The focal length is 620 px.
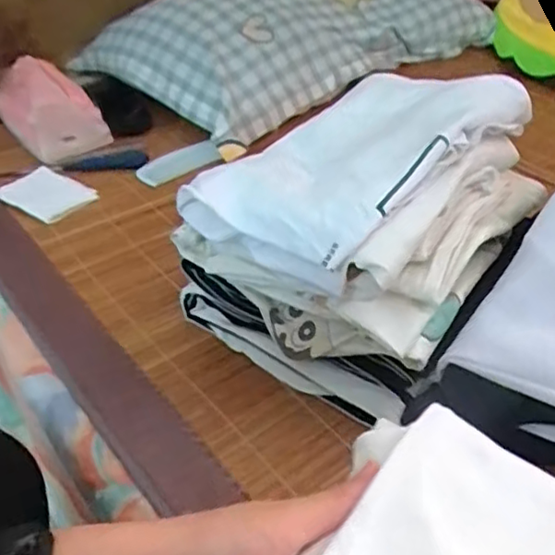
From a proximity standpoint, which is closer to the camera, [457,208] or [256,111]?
[457,208]

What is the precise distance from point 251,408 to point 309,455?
6.1 centimetres

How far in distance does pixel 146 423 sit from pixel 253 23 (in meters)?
0.60

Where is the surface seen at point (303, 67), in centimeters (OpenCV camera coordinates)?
(3.6, -28.9, 85.2)

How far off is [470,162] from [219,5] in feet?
1.77

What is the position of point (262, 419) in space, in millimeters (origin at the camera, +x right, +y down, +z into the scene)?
(-12, 109, 484)

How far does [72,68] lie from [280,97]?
310 millimetres

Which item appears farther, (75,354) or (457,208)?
(75,354)

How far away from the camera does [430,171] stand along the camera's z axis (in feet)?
1.43

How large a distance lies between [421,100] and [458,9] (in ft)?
2.06

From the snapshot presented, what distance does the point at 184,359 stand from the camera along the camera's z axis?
20.78 inches

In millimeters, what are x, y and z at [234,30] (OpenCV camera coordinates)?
(-58, -333, 837)

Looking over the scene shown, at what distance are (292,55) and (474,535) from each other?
2.311 feet

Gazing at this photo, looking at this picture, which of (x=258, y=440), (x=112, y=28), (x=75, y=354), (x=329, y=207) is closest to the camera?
(x=329, y=207)

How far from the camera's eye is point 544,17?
3.377ft

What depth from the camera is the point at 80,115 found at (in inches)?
29.32

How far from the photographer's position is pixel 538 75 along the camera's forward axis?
37.17 inches

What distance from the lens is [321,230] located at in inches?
15.97

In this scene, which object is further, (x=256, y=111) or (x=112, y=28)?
(x=112, y=28)

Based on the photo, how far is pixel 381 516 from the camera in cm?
29.1

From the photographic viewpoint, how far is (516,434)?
0.43 m

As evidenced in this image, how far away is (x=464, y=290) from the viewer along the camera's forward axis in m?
0.47

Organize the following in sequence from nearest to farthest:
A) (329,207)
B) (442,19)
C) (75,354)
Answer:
(329,207), (75,354), (442,19)
